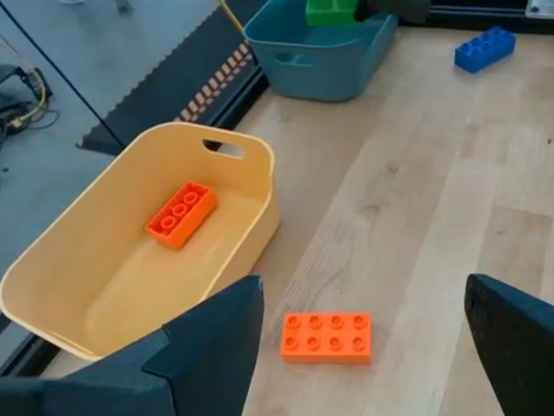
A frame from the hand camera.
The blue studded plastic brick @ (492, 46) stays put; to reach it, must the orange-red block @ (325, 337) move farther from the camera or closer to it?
Farther

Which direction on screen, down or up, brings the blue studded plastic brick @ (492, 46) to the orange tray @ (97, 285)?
Down

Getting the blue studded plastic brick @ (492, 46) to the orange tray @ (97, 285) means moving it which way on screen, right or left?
Left

